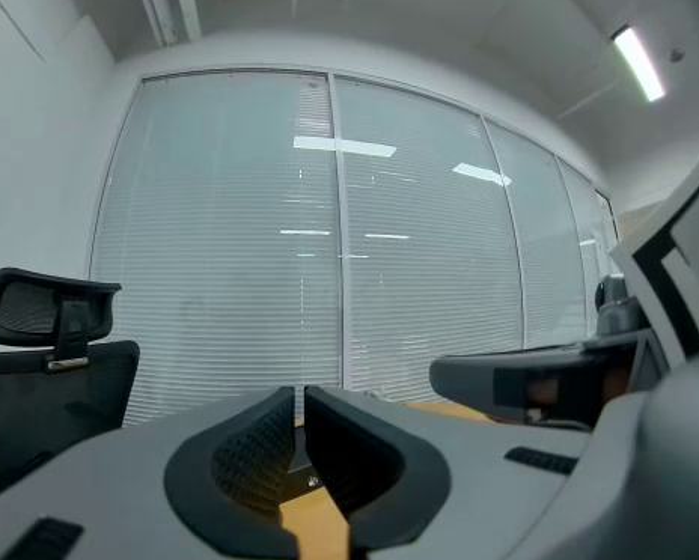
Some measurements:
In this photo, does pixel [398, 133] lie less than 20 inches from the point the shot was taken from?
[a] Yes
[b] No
b
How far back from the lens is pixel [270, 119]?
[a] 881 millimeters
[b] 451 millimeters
a
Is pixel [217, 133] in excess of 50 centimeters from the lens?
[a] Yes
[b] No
a
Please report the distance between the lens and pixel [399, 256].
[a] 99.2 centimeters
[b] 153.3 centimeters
a
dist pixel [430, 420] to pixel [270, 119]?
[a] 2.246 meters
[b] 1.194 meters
b
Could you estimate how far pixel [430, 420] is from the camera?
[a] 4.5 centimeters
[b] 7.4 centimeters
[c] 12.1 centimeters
b
